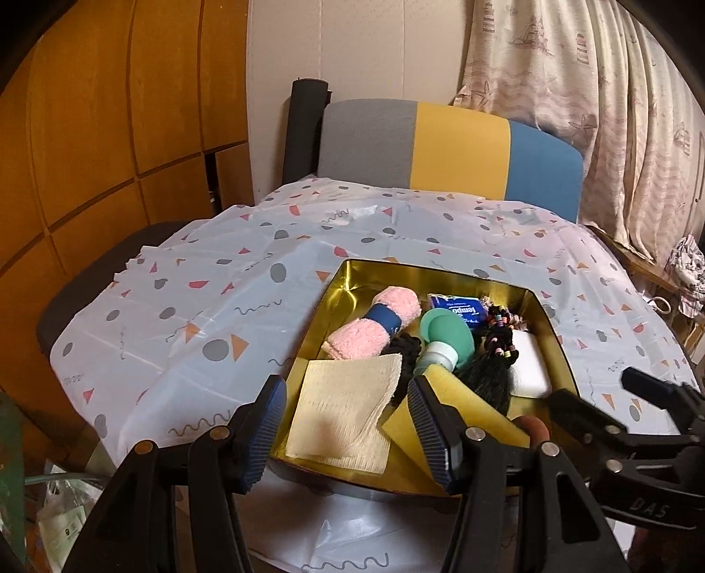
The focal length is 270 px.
### Is the beige cloth @ (348, 410) farther from the camera than pixel (547, 183), or is it the other way around?
Pixel (547, 183)

### am i right that pixel (474, 305) is further from camera than pixel (287, 233)
No

### How far does pixel (387, 373) lie from the point of view of this shot, in meters?
Around 0.231 metres

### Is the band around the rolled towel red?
No, the band is blue.

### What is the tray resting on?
It is on a bed or table-like surface covered with a pale patterned sheet.

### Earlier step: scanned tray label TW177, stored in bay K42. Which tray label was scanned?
The scanned tray label was TW177.

### How much distance separates the camera from pixel (532, 173), in meters?
Around 0.775 metres

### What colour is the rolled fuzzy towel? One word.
Pink

